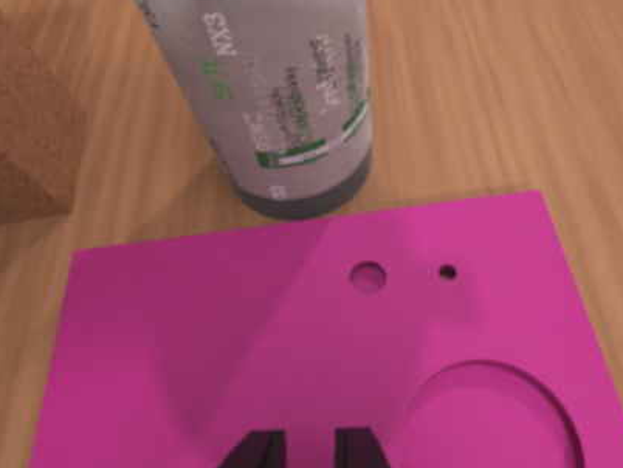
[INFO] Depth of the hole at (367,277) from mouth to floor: 0.5 cm
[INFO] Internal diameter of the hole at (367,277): 1.2 cm
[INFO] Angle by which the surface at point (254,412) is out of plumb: 90 deg
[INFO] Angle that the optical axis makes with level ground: 61 deg
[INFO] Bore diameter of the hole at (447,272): 0.6 cm
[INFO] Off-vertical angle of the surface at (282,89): 0 deg
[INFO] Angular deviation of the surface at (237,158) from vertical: 0 deg
